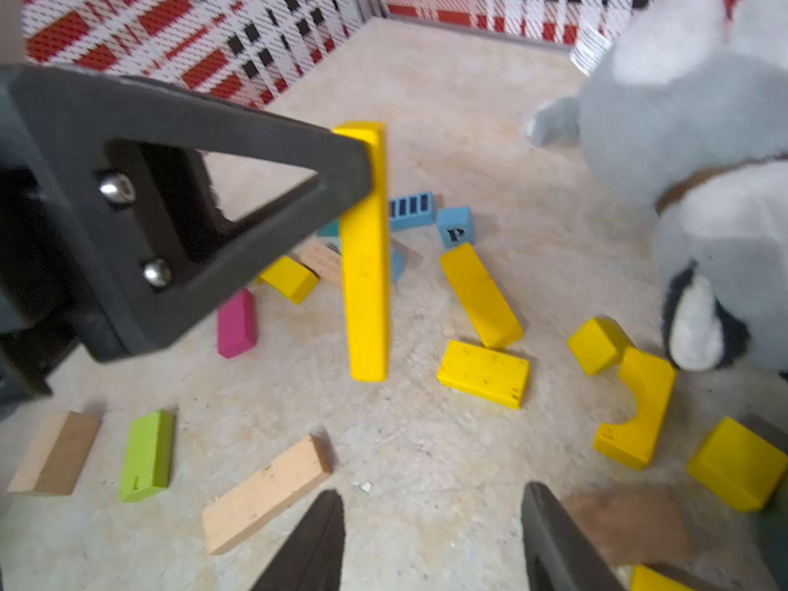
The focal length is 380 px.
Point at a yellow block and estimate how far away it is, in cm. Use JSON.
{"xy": [494, 318], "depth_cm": 28.4}
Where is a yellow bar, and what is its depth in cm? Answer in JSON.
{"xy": [363, 222], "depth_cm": 12.8}
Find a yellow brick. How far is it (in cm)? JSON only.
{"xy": [483, 372], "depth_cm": 26.5}
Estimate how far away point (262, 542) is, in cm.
25.9
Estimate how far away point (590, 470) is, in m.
0.23
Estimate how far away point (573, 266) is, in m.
0.31
